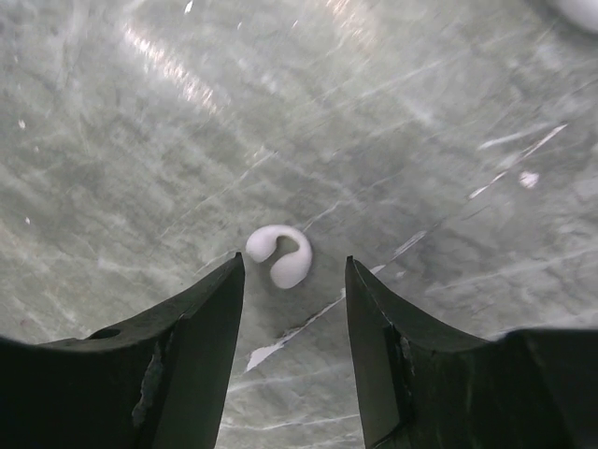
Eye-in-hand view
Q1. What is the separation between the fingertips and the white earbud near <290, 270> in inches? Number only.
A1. 0.5

